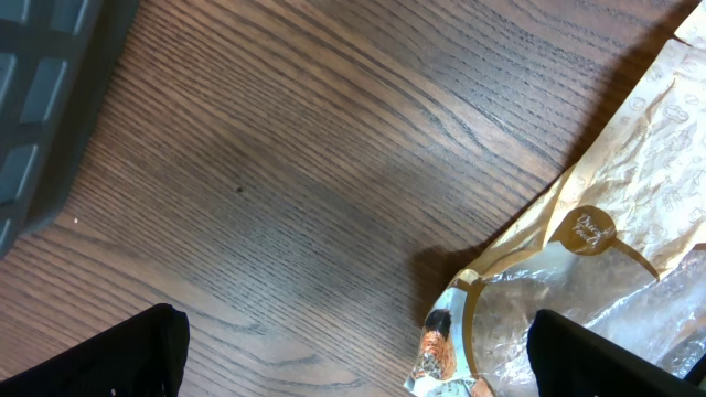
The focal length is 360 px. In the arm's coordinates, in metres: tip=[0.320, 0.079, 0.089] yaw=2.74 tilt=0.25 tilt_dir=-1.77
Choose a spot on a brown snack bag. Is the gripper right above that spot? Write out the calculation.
Brown snack bag: at (591, 260)
Going straight down, the gripper lands at: (362, 223)
Offset right in the image: about 0.105 m
Offset up in the image: about -0.007 m
Image right, in the arm's axes = (cos(yaw), sin(yaw)) = (cos(2.74), sin(2.74)) = (-0.920, 0.391)
Image up, in the arm's axes = (-sin(yaw), cos(yaw)) = (-0.391, -0.920)
Move = offset right * image right + offset up * image up = 0.105 * (-0.920, 0.391) + (-0.007) * (-0.391, -0.920) = (-0.094, 0.047) m
New position = tip + move = (0.320, 0.079) + (-0.094, 0.047) = (0.226, 0.126) m
Distance to move = sqrt((-0.094)^2 + 0.047^2) = 0.105 m
Lined up (within 0.02 m)? 0.105 >= 0.02, so no
